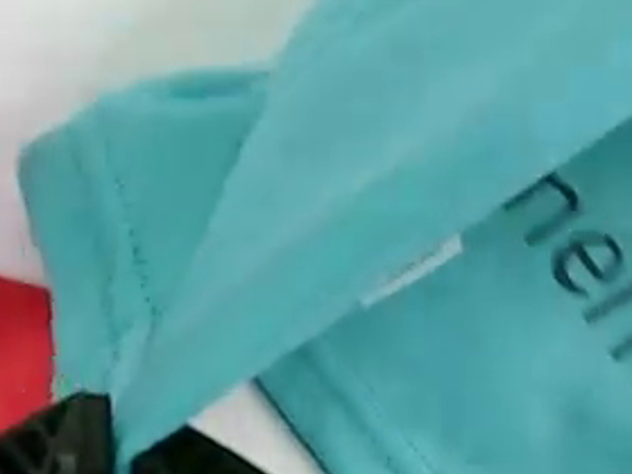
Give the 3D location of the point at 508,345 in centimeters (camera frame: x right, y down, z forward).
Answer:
(3.8, 2.2, 21.4)

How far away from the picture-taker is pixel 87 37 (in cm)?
20.4

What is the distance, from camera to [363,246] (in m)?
0.135

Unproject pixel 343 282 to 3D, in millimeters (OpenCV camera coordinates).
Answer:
(4, 6, 136)

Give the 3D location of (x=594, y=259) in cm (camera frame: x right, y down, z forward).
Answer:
(5.4, 0.5, 21.1)

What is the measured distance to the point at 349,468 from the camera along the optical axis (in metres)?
0.215

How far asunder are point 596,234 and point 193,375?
106 mm

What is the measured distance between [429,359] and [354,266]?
0.272ft

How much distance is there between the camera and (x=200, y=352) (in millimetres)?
134

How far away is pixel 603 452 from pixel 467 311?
0.040 m

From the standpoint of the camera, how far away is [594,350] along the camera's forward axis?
0.214 m

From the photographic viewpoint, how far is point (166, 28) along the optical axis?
0.669 ft

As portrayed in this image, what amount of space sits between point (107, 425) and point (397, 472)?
10.3 cm

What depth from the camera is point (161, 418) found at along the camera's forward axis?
12.9cm

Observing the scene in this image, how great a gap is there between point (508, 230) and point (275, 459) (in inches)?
2.65

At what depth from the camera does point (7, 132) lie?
0.682 ft

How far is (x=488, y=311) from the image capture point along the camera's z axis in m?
0.212
